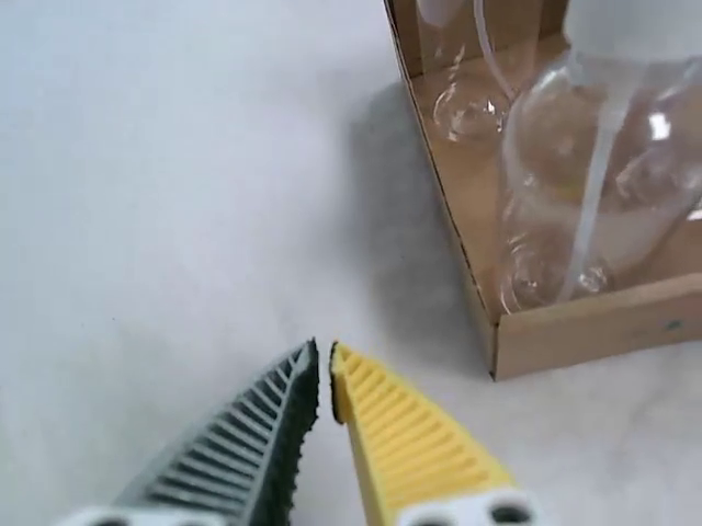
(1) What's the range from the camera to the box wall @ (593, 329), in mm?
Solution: about 128 mm
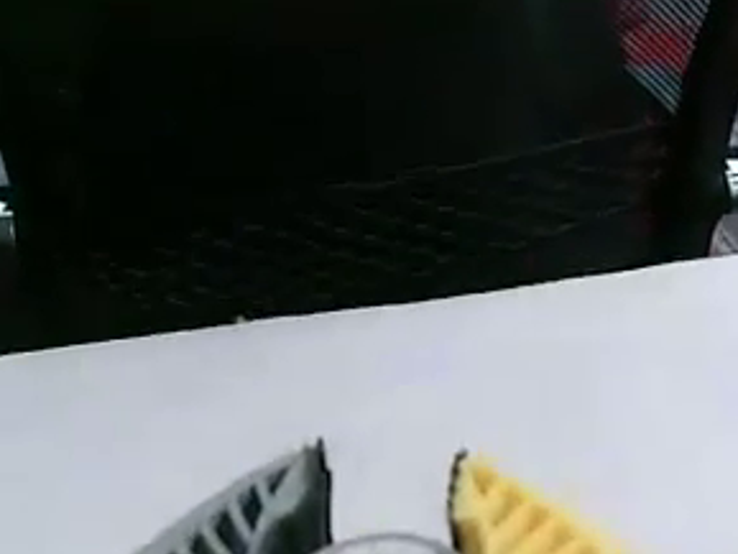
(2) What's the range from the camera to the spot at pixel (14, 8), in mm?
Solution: about 604 mm
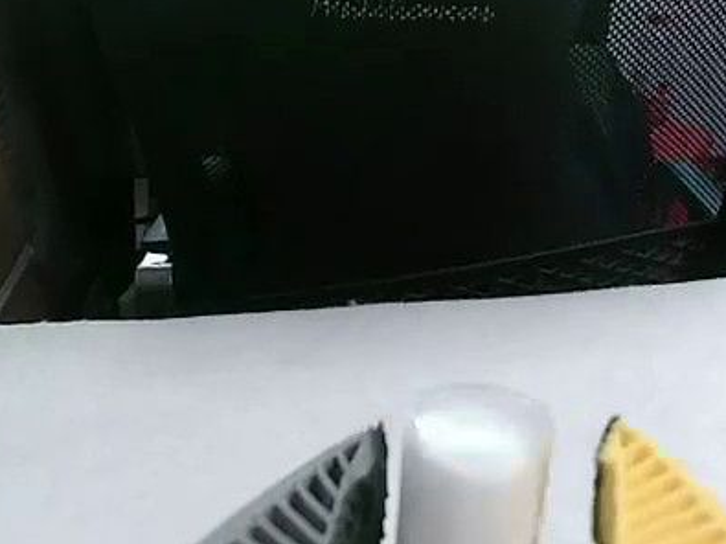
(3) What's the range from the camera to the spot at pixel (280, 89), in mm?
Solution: about 499 mm
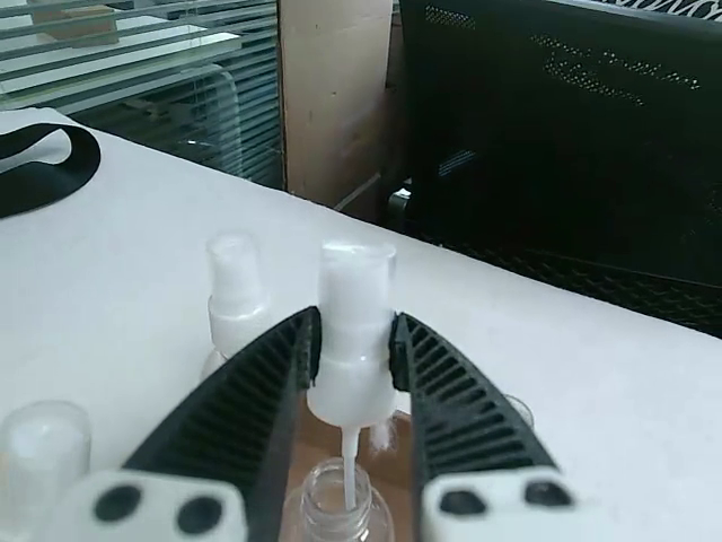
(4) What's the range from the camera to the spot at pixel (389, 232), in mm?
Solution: about 492 mm
